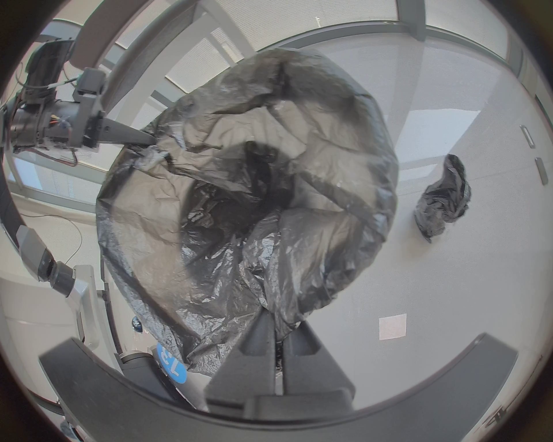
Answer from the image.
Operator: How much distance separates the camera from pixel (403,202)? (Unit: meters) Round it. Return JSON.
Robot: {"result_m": 0.28}
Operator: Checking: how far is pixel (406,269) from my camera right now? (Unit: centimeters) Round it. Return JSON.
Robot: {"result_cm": 26}
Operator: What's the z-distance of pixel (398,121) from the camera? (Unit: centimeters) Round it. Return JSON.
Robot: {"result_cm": 30}
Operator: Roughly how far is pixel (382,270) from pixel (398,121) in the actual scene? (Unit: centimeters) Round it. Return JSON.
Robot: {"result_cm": 41}
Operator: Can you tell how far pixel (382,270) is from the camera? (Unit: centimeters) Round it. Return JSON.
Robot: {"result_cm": 28}
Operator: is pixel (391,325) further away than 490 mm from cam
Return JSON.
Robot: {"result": false}
